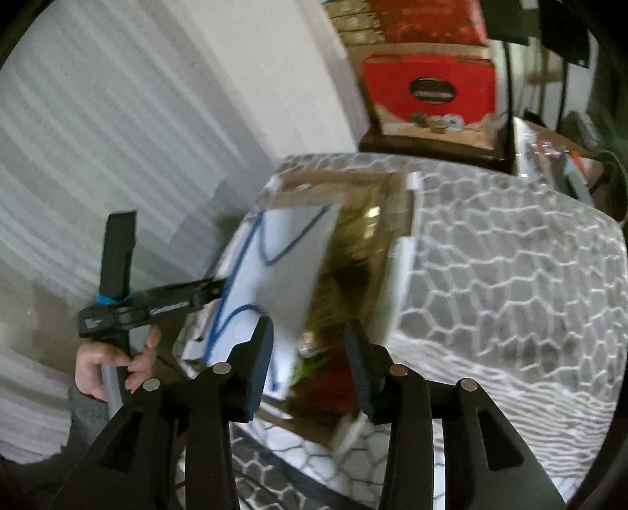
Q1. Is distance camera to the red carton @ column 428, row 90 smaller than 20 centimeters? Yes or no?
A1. No

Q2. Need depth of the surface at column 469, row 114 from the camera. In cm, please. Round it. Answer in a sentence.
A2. The surface at column 469, row 114 appears at a camera distance of 40 centimeters.

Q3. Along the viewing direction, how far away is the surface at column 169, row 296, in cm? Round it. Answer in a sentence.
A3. The range from the camera to the surface at column 169, row 296 is 17 centimeters.

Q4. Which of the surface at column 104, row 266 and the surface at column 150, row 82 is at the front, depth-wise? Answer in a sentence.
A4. Between the surface at column 104, row 266 and the surface at column 150, row 82, the lens is nearest to the surface at column 104, row 266.

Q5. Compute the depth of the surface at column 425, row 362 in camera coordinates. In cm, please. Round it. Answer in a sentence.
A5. The depth at the surface at column 425, row 362 is 18 centimeters.

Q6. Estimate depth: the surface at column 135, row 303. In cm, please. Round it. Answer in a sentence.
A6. The distance from the camera to the surface at column 135, row 303 is 16 centimeters.

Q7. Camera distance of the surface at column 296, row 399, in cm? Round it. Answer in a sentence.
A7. The depth of the surface at column 296, row 399 is 16 centimeters.

